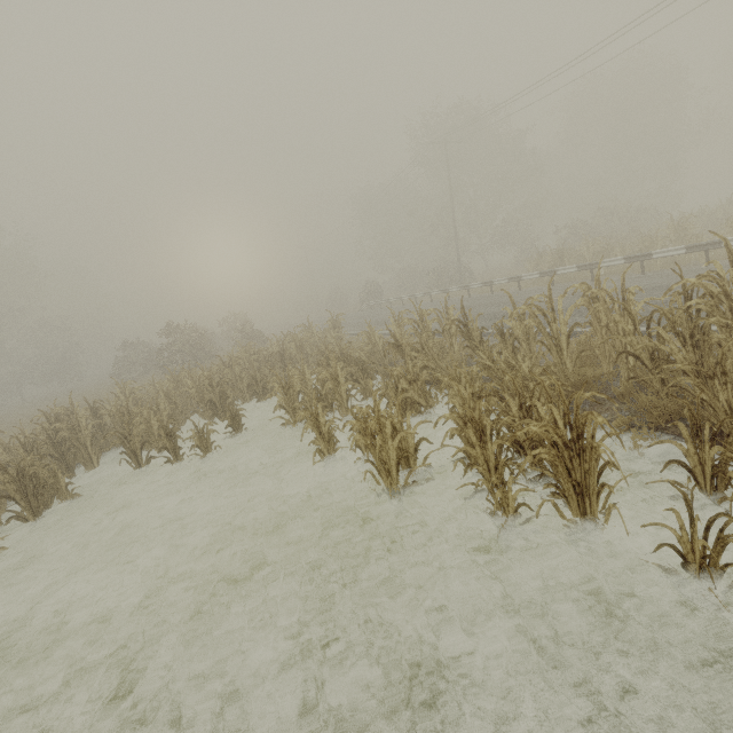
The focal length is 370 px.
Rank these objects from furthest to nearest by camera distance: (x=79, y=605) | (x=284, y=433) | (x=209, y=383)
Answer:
(x=209, y=383) → (x=284, y=433) → (x=79, y=605)

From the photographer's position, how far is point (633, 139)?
3441 centimetres

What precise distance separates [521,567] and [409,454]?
188 centimetres

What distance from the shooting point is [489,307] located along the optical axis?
15.8m

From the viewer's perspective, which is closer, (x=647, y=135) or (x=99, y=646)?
(x=99, y=646)

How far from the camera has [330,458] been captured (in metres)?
7.05

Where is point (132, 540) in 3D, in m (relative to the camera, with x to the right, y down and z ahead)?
(-4.47, 3.31, 6.99)

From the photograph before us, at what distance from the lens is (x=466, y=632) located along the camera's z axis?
358cm

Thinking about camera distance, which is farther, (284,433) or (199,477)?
(284,433)

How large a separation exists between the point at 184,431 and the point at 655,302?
14342 mm

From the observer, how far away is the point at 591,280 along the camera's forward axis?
1634cm

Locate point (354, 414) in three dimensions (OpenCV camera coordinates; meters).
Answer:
(-0.22, 0.86, 6.59)

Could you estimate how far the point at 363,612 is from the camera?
13.5ft

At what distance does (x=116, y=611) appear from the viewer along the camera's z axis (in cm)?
527

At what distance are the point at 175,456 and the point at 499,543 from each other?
782 centimetres

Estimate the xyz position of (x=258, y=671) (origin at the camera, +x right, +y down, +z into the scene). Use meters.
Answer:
(-1.12, 3.15, 3.78)

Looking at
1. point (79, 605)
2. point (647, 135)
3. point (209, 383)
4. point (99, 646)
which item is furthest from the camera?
point (647, 135)
